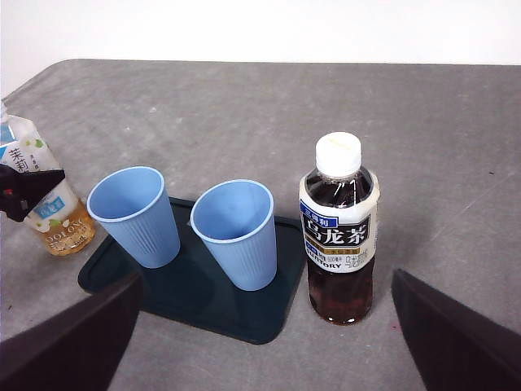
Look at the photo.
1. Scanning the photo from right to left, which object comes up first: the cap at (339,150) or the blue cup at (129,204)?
The cap
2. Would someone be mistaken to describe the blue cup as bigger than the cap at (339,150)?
No
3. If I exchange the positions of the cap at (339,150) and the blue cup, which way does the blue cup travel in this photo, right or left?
Right
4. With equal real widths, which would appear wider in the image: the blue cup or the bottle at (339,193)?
The bottle
